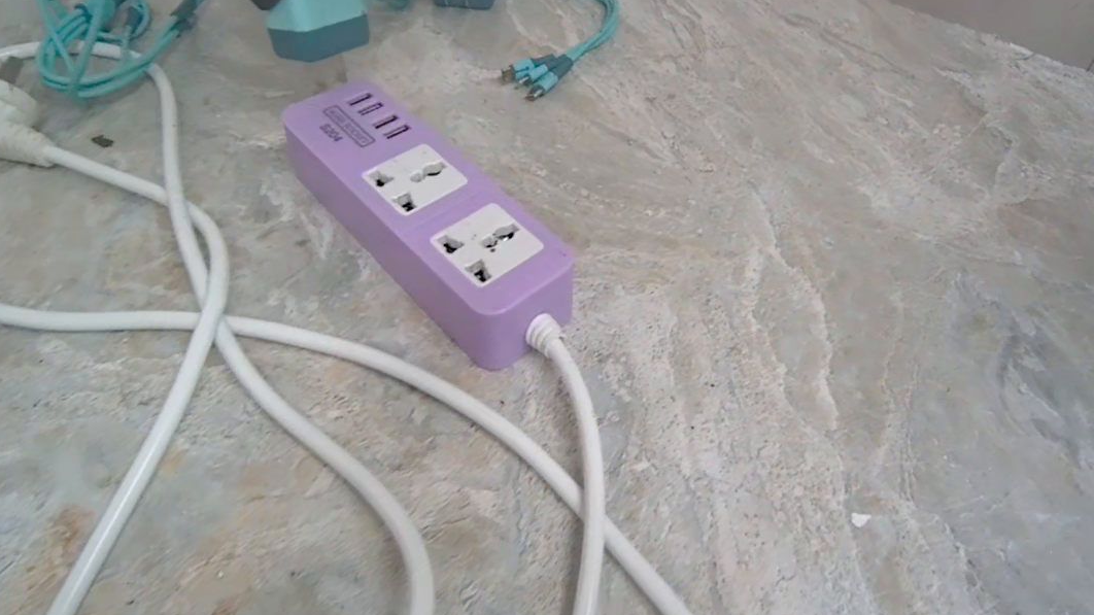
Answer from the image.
Q: Can I get the width of the purple power strip at (471, 254)?
Options: 57 mm | 91 mm
A: 57 mm
Q: In this picture, how far from the camera is the purple power strip at (471, 254)?
Options: 584 mm | 131 mm | 276 mm
A: 276 mm
